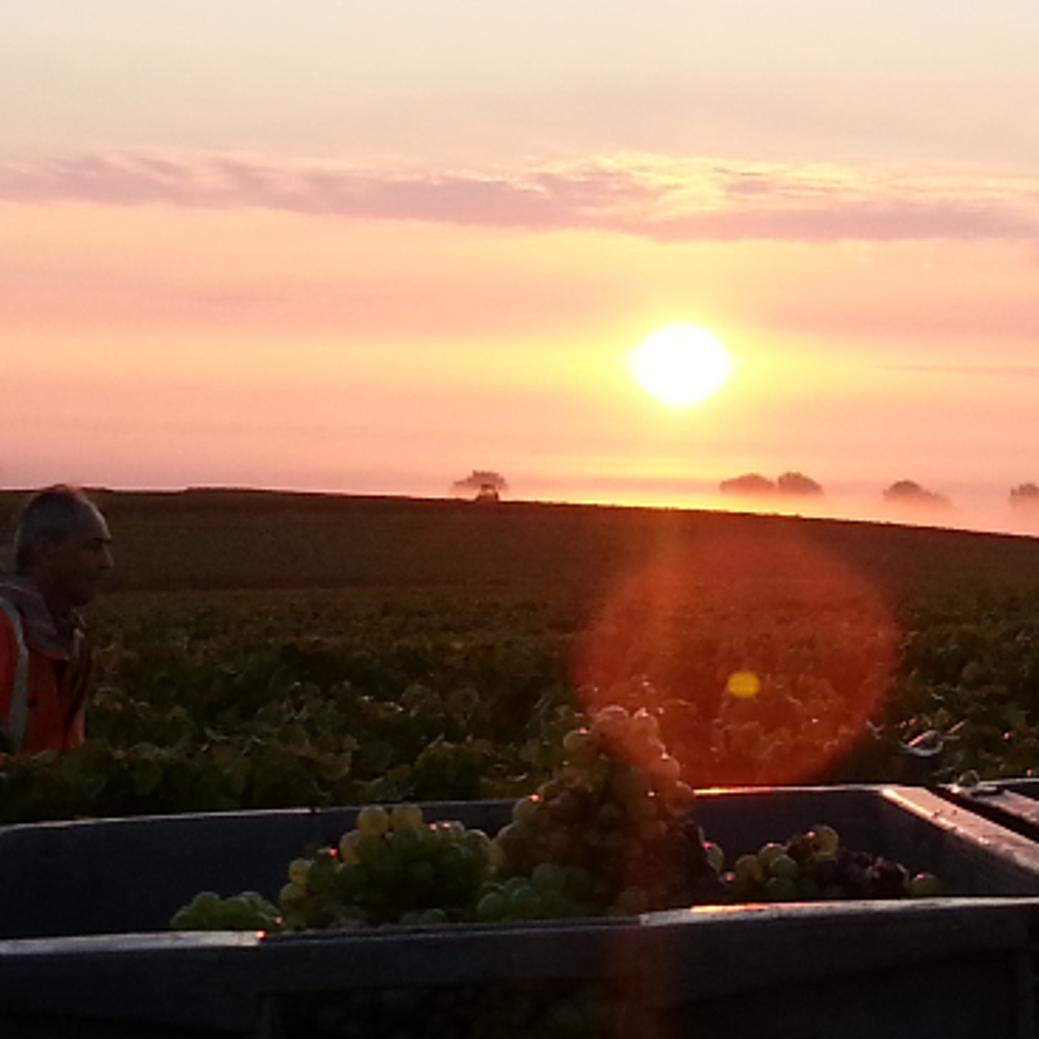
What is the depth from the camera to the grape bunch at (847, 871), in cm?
318.6
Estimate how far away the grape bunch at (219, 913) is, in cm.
306.1
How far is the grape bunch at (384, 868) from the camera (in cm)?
304.7
